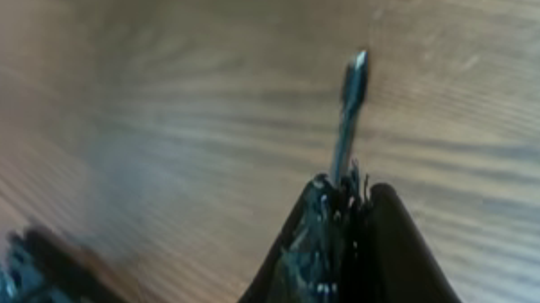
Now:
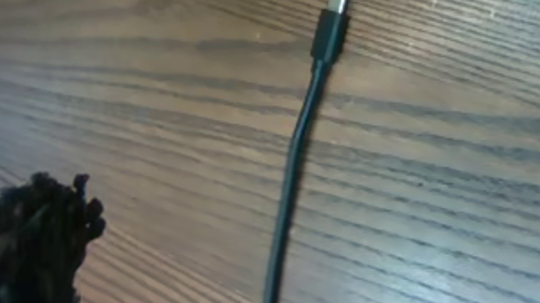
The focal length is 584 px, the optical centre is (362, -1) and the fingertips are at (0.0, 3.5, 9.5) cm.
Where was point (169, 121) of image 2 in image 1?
[248, 155]
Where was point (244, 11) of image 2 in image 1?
[295, 66]
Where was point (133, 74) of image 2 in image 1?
[221, 119]
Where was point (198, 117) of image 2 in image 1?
[267, 152]
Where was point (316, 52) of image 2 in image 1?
[344, 99]
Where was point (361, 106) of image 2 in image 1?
[382, 140]
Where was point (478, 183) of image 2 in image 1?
[473, 202]
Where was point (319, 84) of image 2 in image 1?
[349, 123]
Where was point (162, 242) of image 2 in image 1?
[248, 251]
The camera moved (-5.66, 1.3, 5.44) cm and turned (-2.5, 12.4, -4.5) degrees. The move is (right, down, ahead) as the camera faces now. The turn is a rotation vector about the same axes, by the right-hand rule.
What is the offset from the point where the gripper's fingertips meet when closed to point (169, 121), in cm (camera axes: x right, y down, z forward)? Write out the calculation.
Same point in image 1: (248, 155)
Lens distortion: small
With the camera's turn undone = (248, 155) rotated by (2.5, -12.4, 4.5) degrees = (99, 123)
Disparity in x = 99 - 169 = -70 px
Pixels from centre = 99 - 362 = -263 px
Depth = (focal length × move right - pixels from centre × move ahead) / disparity = (584 × (-5.66) - (-263) × 5.44) / (-70) = (-3305.44 - (-1430.72)) / (-70) = -1874.72 / (-70) = 26.8 cm
Right of the camera = (x - centre x) × depth / focal length = (169 - 362) × 26.8 / 584 = -8.9 cm
Down from the camera = (y - centre y) × depth / focal length = (121 - (-1)) × 26.8 / 584 = 5.6 cm
Offset = (right, down, depth) - fingertips = (-8.9, 5.6, 26.8) - (0.0, 3.5, 9.5) = (-8.9, 2.1, 17.3) cm
Would closing now pinch that exact spot? no
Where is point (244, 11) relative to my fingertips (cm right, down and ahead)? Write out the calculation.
Same point in image 1: (295, 66)
Lens distortion: small
With the camera's turn undone = (295, 66) rotated by (2.5, -12.4, 4.5) degrees = (158, 32)
Disparity in x = 158 - 244 = -86 px
Pixels from centre = 158 - 362 = -204 px
Depth = (focal length × move right - pixels from centre × move ahead) / disparity = (584 × (-5.66) - (-204) × 5.44) / (-86) = (-3305.44 - (-1109.76)) / (-86) = -2195.68 / (-86) = 25.5 cm
Right of the camera = (x - centre x) × depth / focal length = (244 - 362) × 25.5 / 584 = -5.2 cm
Down from the camera = (y - centre y) × depth / focal length = (11 - (-1)) × 25.5 / 584 = 0.5 cm
Offset = (right, down, depth) - fingertips = (-5.2, 0.5, 25.5) - (0.0, 3.5, 9.5) = (-5.2, -3.0, 16.0) cm
Would closing now pinch that exact spot? no
